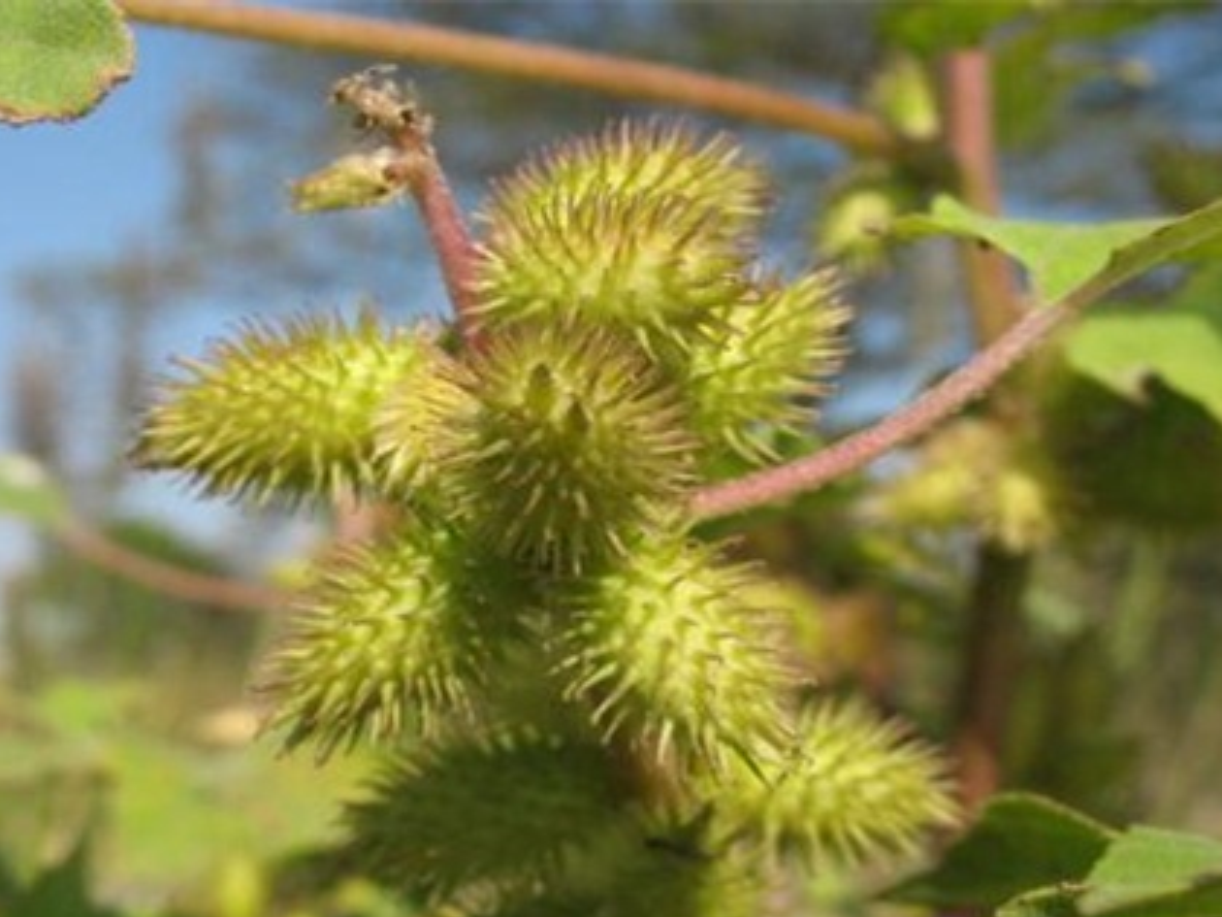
Question: How far back from the lens is the cocklebur fruit near [280, 409] (cm)? Digits only.
Answer: 26.5

Question: Of the two, the thin branch near [996, 560] and the point at [1173, 883], which one is farther back?
Answer: thin branch near [996, 560]

Question: Quick one: depth of the point at [516, 787] (cm)? Digits only.
Answer: 27.5

Question: How far from the camera would you say the point at [903, 138] is (cm)? Digits only.
Answer: 38.5

